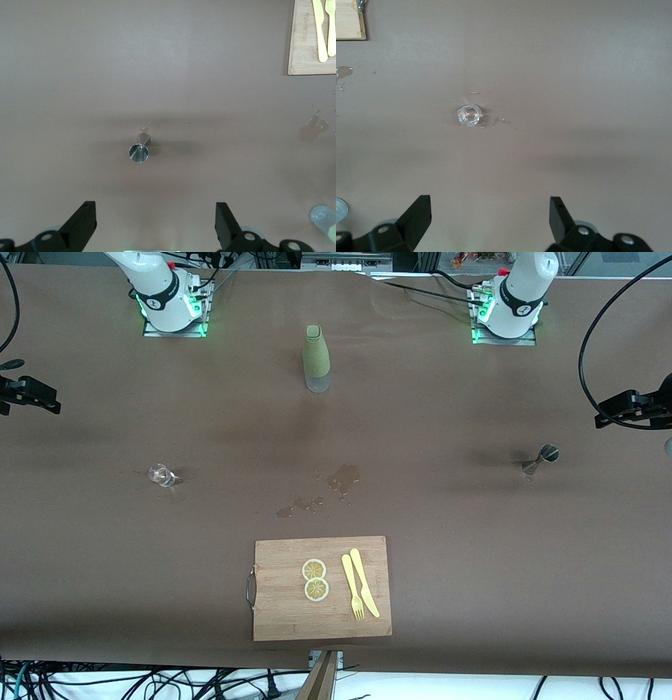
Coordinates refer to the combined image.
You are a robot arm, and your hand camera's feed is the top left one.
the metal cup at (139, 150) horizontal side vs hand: Left.
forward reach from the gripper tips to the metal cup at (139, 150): 33.1 centimeters.
